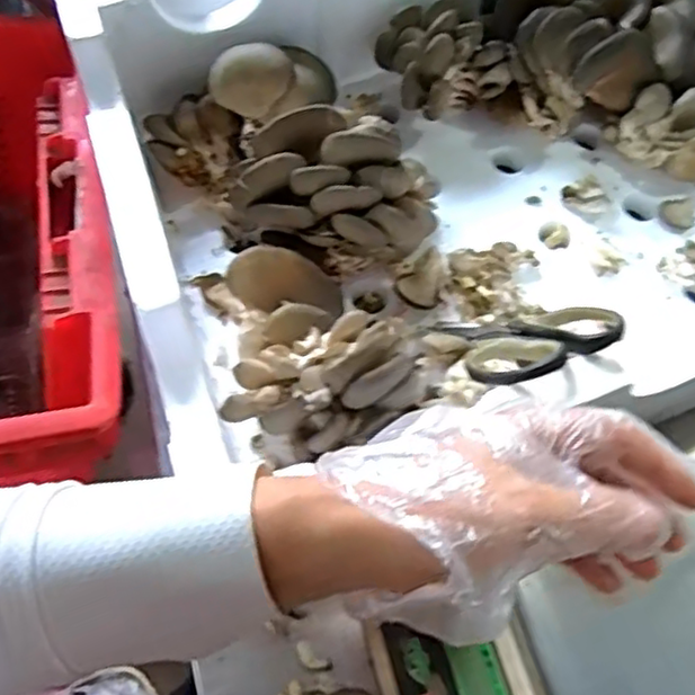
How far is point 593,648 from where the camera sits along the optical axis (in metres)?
0.406

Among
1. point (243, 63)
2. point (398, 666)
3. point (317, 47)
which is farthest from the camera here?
point (317, 47)

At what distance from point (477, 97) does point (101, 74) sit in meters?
0.336

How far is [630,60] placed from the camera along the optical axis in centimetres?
59.6

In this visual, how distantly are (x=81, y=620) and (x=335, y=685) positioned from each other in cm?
24.0

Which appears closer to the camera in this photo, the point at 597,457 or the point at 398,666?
the point at 597,457

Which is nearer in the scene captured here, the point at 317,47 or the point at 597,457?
the point at 597,457

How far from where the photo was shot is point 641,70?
23.92 inches

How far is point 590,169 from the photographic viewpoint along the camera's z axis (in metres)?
0.641

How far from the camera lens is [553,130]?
0.638 metres

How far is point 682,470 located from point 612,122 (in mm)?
449

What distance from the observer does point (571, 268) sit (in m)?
0.597

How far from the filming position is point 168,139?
0.583 m

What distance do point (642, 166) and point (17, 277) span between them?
67.1 centimetres

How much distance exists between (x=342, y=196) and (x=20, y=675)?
1.107 feet

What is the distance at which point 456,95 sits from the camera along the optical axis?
0.657m

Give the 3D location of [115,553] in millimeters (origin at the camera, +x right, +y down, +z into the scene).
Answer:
(-84, 71, 288)

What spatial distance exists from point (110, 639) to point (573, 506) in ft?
0.601

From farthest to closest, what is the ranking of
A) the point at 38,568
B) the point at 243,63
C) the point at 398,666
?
the point at 243,63
the point at 398,666
the point at 38,568

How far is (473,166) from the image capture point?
660 mm

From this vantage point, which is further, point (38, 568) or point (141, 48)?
point (141, 48)

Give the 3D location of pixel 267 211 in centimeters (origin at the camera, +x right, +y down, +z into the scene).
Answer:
(-5.9, -10.5, 53.5)

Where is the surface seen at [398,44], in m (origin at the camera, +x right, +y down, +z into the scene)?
(0.046, -0.276, 0.620)
